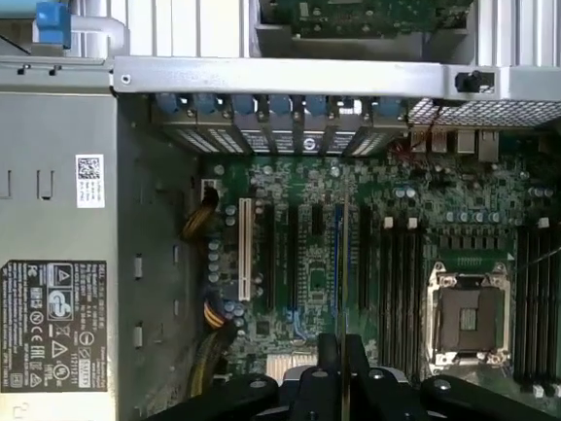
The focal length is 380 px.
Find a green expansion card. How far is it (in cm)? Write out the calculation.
Position in the image: (316, 14)
Edges: (275, 14), (466, 14)
Span in pixels = 466 - 275 = 191 px
True span ≈ 15.0 cm
Distance from the camera = focal length * true span / span in pixels = 380 * 15.0 / 191 = 29.8 cm
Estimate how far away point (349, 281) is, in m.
0.34
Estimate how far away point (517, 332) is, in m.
0.34
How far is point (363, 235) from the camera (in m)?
0.33
